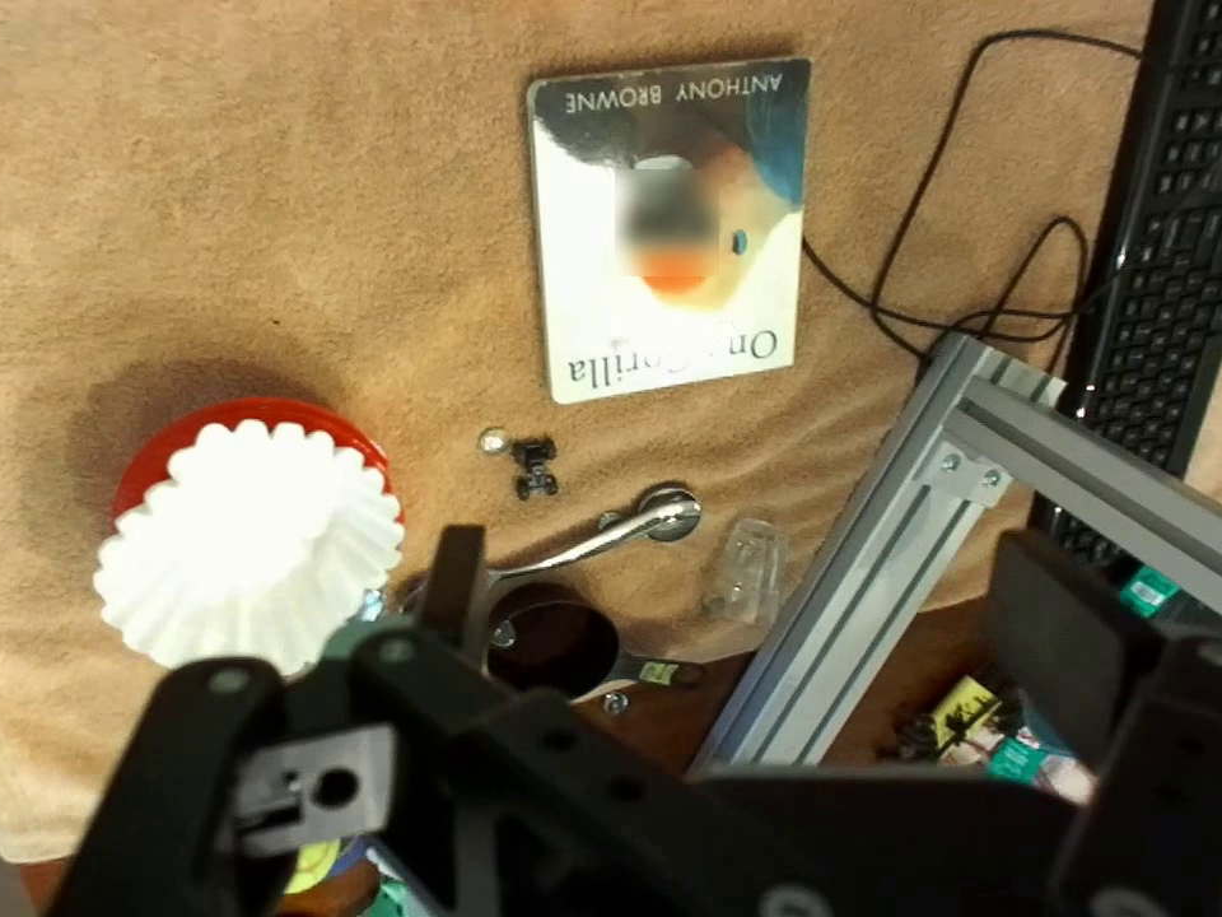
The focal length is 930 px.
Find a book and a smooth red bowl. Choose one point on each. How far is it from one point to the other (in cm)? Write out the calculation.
Book: pixel (666, 144), depth: about 51.1 cm
Smooth red bowl: pixel (275, 412), depth: about 48.9 cm
Offset across the image: about 25.4 cm
Depth offset = 51.1 - 48.9 = 2.2 cm
Total distance = sqrt(offset across the image^2 + depth offset^2) = sqrt(25.4^2 + 2.2^2) = 25.5 cm
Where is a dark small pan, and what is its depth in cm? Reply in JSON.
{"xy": [564, 653], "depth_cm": 65.4}
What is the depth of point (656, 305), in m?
0.553
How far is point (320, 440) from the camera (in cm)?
47.6
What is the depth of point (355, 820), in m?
0.115
